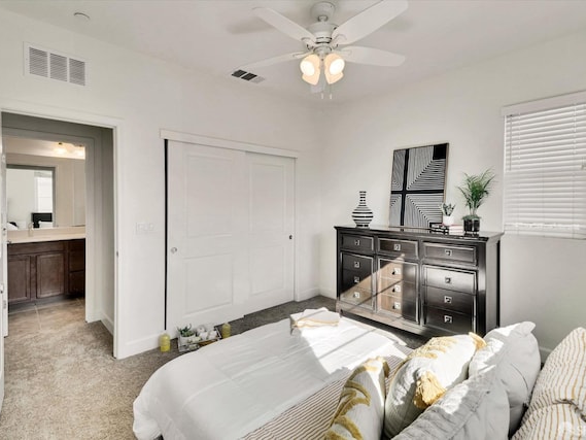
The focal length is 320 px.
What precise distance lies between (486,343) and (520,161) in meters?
2.23

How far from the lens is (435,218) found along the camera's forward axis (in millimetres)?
3370

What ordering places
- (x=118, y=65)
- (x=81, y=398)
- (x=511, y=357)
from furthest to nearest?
1. (x=118, y=65)
2. (x=81, y=398)
3. (x=511, y=357)

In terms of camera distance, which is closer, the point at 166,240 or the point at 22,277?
the point at 166,240

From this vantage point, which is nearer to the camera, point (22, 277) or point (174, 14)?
point (174, 14)

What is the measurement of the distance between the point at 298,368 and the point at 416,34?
2610 millimetres

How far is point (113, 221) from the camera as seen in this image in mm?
3221

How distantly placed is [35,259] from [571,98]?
244 inches

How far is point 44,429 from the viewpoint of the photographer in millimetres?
1982

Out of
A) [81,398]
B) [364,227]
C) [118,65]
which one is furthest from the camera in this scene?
[364,227]

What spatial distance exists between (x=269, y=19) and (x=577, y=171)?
2.70 meters

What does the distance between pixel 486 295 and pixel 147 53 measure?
144 inches

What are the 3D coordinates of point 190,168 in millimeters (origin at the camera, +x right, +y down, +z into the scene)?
(-1078, -541, 3339)

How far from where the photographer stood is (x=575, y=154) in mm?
2589

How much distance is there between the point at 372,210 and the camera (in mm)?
3997

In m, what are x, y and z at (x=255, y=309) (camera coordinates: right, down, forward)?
(-0.47, 1.13, 4.01)

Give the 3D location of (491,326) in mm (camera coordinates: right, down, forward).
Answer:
(1743, 928, 2749)

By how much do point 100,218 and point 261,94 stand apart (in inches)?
94.2

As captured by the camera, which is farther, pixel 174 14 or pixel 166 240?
pixel 166 240

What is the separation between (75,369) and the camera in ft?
8.73

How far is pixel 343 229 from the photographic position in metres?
3.66

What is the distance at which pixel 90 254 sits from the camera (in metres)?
3.77

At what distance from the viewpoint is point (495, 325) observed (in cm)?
286
